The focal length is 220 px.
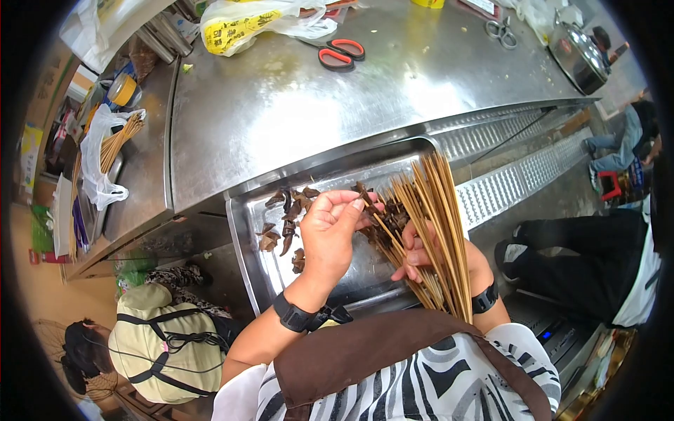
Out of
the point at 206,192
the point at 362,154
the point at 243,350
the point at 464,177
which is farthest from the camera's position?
the point at 464,177

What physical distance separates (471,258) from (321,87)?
1.089ft

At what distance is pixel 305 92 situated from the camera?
30.3cm

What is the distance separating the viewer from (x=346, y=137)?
0.949ft

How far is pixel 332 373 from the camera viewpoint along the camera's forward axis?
0.169 metres

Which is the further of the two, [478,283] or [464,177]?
[464,177]

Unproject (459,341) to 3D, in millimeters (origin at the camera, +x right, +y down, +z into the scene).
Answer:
(133, 153, 175)

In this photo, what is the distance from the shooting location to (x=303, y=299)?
24.0 centimetres

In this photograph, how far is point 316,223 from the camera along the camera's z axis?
24.7cm

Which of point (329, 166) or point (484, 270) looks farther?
point (329, 166)

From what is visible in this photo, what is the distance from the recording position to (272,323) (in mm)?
242

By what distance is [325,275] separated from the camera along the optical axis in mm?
237

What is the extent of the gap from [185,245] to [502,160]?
75.40 inches

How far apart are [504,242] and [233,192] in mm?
1352

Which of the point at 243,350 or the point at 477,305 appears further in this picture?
the point at 477,305

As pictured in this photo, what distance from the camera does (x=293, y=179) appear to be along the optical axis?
0.399 meters

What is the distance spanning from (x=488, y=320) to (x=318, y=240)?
0.992 ft

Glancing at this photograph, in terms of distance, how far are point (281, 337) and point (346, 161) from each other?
308 millimetres

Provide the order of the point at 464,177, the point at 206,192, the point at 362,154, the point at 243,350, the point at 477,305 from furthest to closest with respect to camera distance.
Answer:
the point at 464,177 > the point at 362,154 > the point at 206,192 > the point at 477,305 > the point at 243,350

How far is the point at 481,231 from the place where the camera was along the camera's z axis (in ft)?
3.279

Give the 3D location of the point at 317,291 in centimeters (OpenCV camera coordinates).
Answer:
(-2.5, 10.4, 23.9)

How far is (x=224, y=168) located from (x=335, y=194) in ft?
0.603

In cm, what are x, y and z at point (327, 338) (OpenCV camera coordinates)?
(-1.3, 15.8, 21.8)
